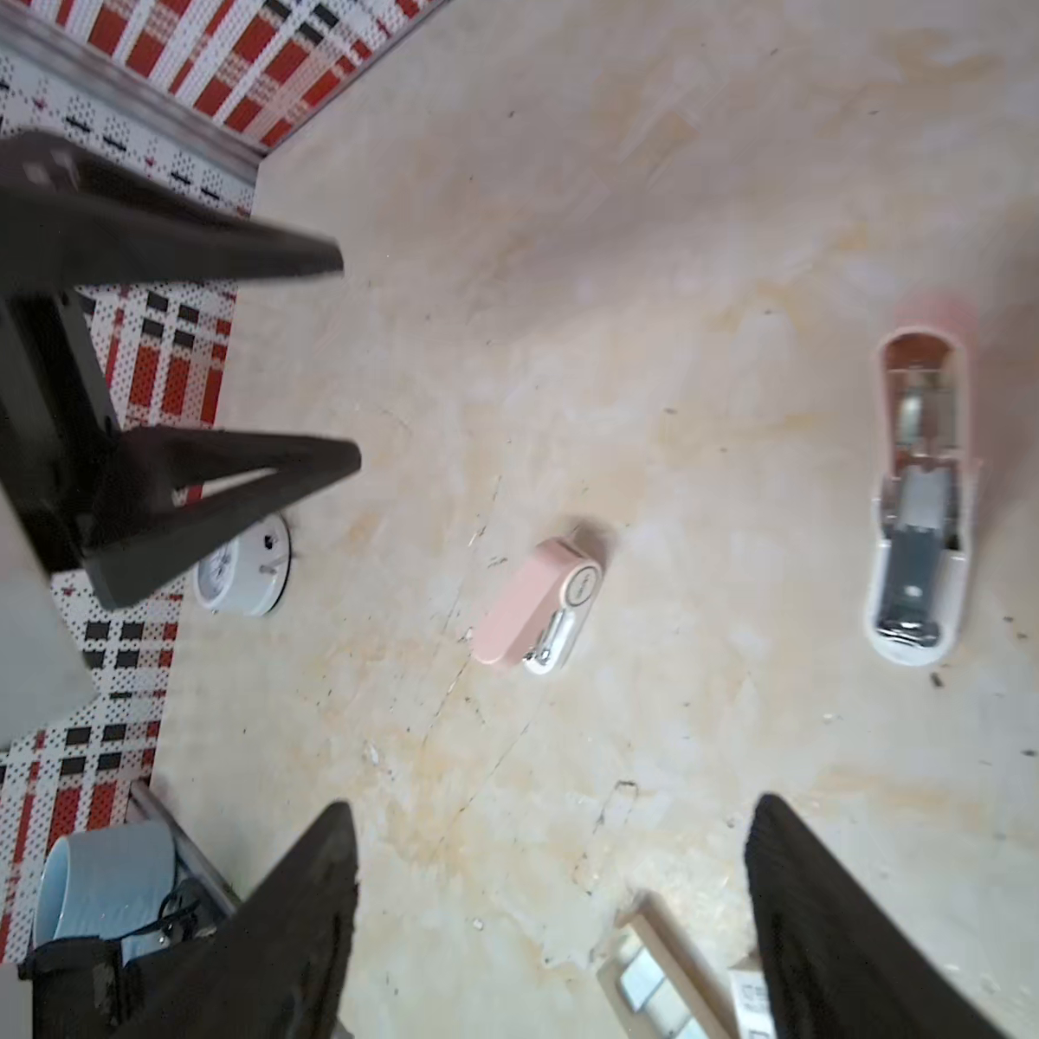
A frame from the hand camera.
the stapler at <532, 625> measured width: 61 millimetres
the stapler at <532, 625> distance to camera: 271 millimetres
